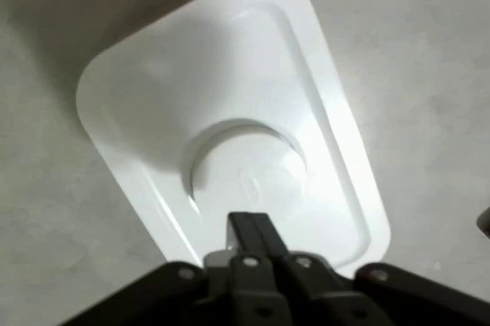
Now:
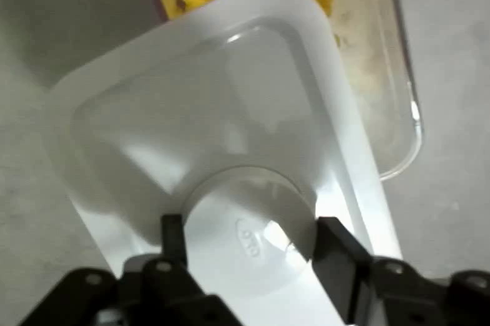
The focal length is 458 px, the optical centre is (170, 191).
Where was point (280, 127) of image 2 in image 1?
moved
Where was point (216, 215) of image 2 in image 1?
moved
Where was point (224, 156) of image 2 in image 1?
moved
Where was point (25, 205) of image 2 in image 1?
[6, 299]
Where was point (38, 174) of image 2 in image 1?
[17, 268]
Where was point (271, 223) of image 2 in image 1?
moved
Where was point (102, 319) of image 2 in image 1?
on the gripper
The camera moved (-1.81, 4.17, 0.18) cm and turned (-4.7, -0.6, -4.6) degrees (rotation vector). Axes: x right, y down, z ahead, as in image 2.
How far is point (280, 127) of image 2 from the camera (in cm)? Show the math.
In image 1: it moved, so can't triangulate
Depth by eye ≈ 16.2 cm
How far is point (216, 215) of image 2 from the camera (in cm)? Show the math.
In image 1: it moved, so can't triangulate
Depth by eye ≈ 16.9 cm
